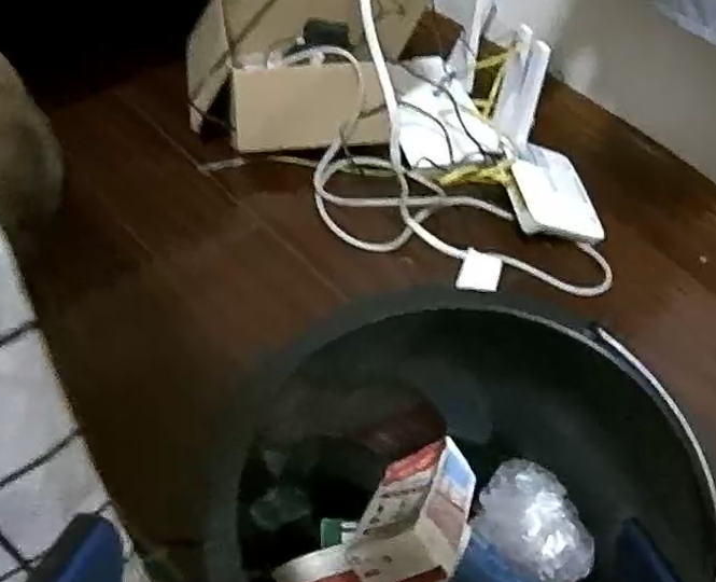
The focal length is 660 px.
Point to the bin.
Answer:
(676,456)

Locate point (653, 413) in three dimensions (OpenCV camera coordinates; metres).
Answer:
(0.153, 0.061, 0.314)

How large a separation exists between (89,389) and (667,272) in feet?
2.14

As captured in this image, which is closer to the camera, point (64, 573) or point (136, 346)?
point (64, 573)

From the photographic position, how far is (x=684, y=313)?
69.8cm

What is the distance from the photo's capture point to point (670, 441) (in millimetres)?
305

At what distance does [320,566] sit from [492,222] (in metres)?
0.49

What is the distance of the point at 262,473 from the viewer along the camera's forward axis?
0.32 metres

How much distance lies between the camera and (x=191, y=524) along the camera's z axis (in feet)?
1.59

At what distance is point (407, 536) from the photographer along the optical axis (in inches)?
12.94

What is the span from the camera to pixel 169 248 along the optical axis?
0.68m

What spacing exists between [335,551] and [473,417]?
12.5cm

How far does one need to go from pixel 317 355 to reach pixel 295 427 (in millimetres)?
53

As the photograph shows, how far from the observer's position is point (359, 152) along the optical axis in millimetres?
812

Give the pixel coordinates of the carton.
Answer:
(418, 515)

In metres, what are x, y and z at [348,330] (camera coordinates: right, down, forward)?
(-0.005, 0.019, 0.323)

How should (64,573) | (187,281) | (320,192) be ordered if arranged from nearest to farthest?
1. (64,573)
2. (187,281)
3. (320,192)

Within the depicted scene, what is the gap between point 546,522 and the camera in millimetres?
368

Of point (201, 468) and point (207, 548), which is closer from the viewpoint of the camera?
point (207, 548)
